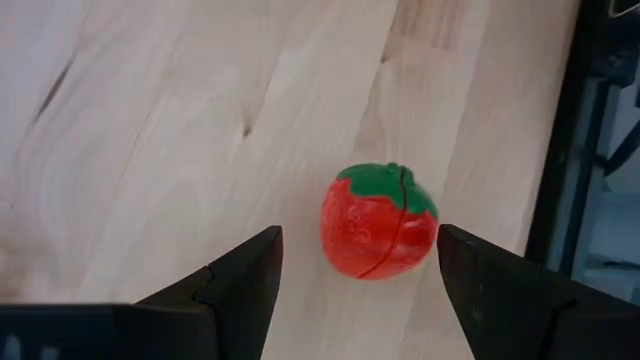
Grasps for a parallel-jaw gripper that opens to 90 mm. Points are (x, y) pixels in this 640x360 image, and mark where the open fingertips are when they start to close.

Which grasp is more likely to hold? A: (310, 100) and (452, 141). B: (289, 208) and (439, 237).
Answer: B

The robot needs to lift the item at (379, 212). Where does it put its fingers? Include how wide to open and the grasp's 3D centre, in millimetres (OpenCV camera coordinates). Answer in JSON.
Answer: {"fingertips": [[360, 302], [368, 145]], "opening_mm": 68, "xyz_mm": [18, 17, 141]}

